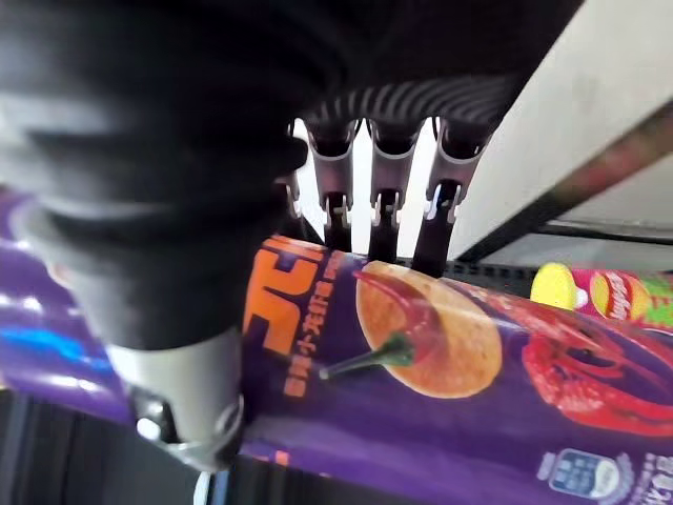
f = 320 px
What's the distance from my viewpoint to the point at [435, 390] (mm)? That's 84 mm.
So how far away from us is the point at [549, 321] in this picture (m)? Around 0.096 m.
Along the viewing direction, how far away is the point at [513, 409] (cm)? Somewhere near 8.3 cm.
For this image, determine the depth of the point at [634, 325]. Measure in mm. I'd estimate 103 mm.
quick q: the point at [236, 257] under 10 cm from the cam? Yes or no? yes
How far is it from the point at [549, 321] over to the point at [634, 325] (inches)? Just about 1.4 in.
